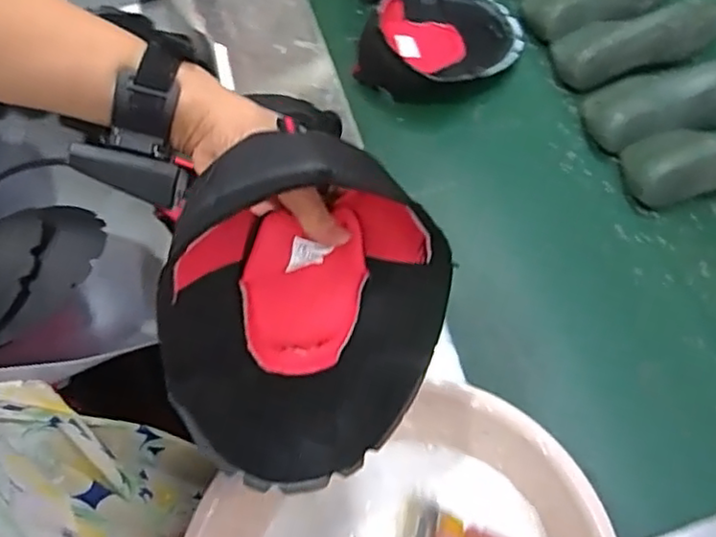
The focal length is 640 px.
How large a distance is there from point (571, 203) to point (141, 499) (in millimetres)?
574

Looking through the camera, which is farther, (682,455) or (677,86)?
(677,86)

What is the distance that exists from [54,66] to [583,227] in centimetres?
59.1

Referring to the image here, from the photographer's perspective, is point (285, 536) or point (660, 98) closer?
point (285, 536)

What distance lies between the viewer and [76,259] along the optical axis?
61.8 cm

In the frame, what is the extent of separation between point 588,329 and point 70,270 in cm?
53.4

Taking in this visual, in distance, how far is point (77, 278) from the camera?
2.027ft

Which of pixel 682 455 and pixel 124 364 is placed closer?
pixel 682 455

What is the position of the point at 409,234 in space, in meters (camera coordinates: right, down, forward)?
(0.033, -0.022, 0.405)

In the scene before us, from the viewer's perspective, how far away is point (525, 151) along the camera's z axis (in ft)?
2.698

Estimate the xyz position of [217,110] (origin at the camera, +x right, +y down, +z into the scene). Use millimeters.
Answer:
(-87, -98, 404)

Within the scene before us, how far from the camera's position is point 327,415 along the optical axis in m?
0.447

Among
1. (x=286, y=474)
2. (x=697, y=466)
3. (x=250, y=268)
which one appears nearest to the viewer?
(x=250, y=268)

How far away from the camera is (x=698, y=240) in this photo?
73.3cm

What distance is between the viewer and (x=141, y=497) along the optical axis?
0.556 m

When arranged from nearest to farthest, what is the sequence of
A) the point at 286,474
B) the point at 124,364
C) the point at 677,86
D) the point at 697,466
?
the point at 286,474 → the point at 697,466 → the point at 124,364 → the point at 677,86

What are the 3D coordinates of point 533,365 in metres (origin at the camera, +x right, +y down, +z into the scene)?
(0.189, 0.105, 0.674)

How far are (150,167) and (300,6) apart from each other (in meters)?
0.672

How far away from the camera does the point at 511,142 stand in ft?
2.724

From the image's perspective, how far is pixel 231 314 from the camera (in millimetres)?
403

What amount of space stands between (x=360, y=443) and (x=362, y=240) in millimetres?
144

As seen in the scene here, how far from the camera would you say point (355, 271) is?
0.424m

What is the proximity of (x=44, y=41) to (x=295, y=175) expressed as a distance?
0.556 ft
